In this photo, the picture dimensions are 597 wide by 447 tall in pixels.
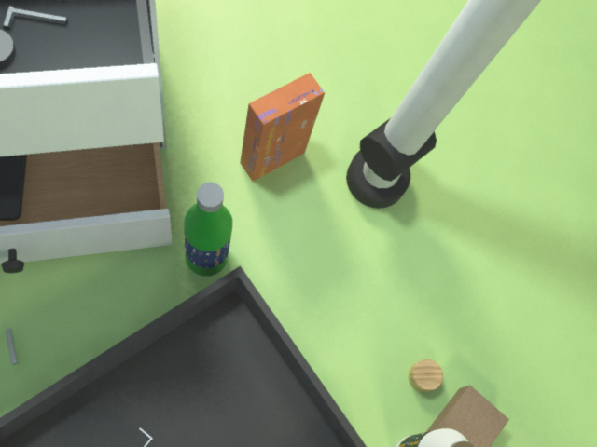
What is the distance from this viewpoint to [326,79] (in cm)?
113.4

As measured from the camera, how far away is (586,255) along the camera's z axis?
1.090 metres

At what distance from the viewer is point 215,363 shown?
3.130ft

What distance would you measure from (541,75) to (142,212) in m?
0.718

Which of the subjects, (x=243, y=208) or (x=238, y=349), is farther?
(x=243, y=208)

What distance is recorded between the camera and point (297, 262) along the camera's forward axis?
1.022 metres

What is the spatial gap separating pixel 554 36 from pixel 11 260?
946 millimetres

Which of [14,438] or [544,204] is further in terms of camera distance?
[544,204]

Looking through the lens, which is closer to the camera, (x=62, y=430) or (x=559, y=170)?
(x=62, y=430)

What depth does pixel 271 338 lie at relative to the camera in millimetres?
958

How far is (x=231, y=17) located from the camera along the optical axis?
1.149 meters

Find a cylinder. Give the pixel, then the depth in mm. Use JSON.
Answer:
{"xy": [425, 375], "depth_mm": 966}

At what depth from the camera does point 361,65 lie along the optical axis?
1152 millimetres

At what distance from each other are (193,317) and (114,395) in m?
0.144

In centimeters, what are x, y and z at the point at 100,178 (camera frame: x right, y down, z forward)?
(-28.4, -6.5, 101.5)

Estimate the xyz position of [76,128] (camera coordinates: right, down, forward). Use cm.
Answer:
(-18.7, -8.0, 59.9)

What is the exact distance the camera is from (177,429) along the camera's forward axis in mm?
918

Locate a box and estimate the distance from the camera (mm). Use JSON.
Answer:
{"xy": [471, 417], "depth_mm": 935}

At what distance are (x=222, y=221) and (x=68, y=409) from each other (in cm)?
32.2
